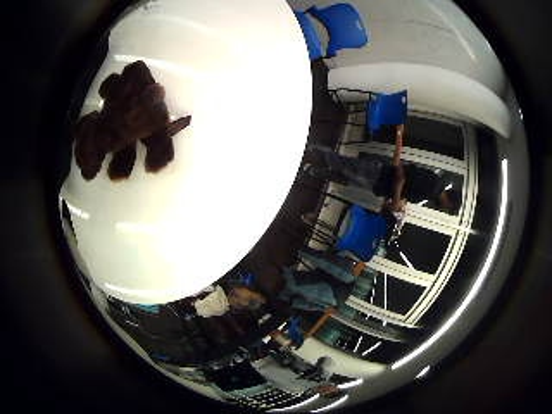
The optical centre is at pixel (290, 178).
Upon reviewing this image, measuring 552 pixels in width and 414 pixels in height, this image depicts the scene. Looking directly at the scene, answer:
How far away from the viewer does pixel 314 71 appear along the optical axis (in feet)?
4.82

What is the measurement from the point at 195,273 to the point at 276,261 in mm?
1808

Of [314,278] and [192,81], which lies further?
[314,278]

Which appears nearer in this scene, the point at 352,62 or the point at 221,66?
the point at 221,66

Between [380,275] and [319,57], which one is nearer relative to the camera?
[319,57]

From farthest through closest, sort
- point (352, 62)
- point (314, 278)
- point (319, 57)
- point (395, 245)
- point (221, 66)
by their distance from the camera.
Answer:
point (395, 245) > point (352, 62) > point (314, 278) > point (319, 57) > point (221, 66)

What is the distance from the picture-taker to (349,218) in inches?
48.98

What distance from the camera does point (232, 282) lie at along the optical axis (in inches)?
35.48

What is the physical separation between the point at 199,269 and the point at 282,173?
1.185 feet

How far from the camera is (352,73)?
1.39m

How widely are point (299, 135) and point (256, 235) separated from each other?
0.34m

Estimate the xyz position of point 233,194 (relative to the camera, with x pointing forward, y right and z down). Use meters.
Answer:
(0.288, -0.138, 0.044)

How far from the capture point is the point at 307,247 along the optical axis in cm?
130.1

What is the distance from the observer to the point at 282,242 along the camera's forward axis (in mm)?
1711

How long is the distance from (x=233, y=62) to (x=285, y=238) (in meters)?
1.93

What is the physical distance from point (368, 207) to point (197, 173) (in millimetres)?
2493

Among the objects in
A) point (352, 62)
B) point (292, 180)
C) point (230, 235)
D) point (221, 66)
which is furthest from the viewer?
point (352, 62)

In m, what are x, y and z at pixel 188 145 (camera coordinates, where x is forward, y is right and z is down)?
(0.196, -0.192, -0.055)

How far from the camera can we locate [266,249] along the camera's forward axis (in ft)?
4.93

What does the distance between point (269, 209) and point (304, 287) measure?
41.97 inches

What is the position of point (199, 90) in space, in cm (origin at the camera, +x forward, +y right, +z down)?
(18.0, -17.4, -15.8)

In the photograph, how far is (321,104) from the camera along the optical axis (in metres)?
1.74

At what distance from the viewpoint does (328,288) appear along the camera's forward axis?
3.032 feet
